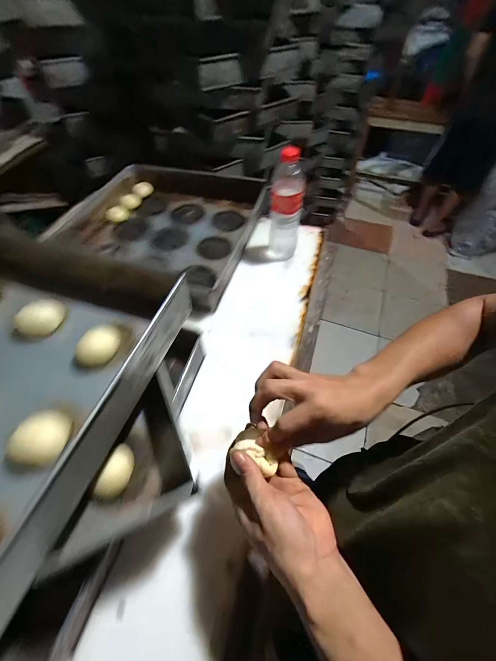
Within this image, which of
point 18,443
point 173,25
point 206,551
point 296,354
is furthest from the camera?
point 173,25

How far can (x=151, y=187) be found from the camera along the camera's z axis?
824 millimetres

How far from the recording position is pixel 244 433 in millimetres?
310

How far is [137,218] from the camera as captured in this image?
0.766m

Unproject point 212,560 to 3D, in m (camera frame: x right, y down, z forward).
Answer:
(-0.046, 0.298, 0.374)

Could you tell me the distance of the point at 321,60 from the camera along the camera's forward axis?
3.906ft

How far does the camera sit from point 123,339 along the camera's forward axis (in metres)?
0.376

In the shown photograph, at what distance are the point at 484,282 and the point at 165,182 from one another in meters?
2.032

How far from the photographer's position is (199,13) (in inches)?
29.20

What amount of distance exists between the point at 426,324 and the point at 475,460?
18.5cm

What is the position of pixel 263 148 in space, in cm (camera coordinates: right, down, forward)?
(5.6, -64.2, 102.1)

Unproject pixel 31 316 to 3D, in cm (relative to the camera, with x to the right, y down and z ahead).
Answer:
(-28.8, -1.8, 38.6)

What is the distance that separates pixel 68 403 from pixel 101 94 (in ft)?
4.087

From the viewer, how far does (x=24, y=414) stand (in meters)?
0.338

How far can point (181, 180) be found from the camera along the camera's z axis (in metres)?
0.801

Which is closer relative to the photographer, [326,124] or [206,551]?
[206,551]

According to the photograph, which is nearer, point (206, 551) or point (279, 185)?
point (206, 551)

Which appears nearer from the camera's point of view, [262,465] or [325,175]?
[262,465]

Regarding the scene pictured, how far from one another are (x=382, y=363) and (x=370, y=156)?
254.9cm

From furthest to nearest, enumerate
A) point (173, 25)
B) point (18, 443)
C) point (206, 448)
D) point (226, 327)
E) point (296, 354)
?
point (173, 25)
point (226, 327)
point (296, 354)
point (206, 448)
point (18, 443)

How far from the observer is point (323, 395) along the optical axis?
0.903 feet

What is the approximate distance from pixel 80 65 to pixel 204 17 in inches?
20.89

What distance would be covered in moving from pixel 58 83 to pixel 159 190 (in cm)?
68.7
